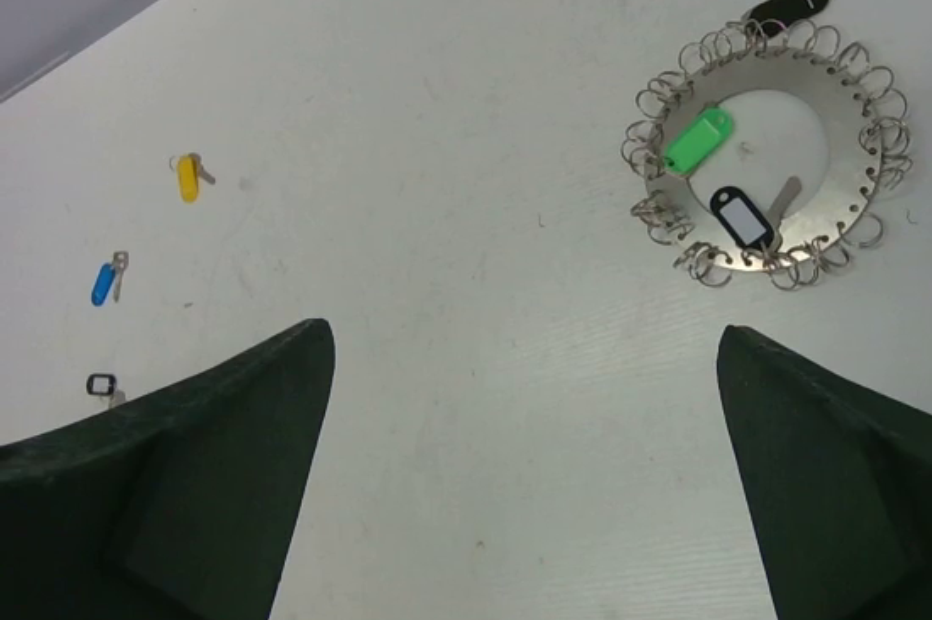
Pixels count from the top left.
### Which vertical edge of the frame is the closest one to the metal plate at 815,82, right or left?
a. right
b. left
a

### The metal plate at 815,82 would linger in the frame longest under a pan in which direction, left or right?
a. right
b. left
a

